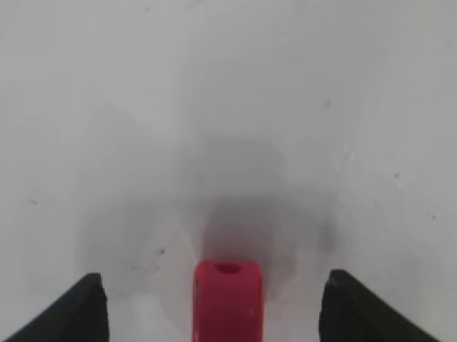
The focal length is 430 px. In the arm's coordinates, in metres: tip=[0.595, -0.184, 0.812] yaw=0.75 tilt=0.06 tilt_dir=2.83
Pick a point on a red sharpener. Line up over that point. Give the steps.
Red sharpener: pixel (227, 287)
Going straight down, the gripper lands at: (212, 285)
Error right in the picture ≈ 0.004 m
Error up in the picture ≈ 0.001 m
Picture right, in the arm's axes = (cos(yaw), sin(yaw)) = (cos(0.75), sin(0.75)) = (0.732, 0.682)
Picture up, in the arm's axes = (-sin(yaw), cos(yaw)) = (-0.682, 0.732)
Move = error right × picture right + error up × picture up = 0.004 × (0.732, 0.682) + 0.001 × (-0.682, 0.732) = (0.002, 0.003) m
New position = tip + move = (0.595, -0.184) + (0.002, 0.003) = (0.597, -0.181) m
Length of the move = √(0.002² + 0.003²) = 0.004 m
Lined up to begin with (within 0.02 m)? 0.004 < 0.02, so yes
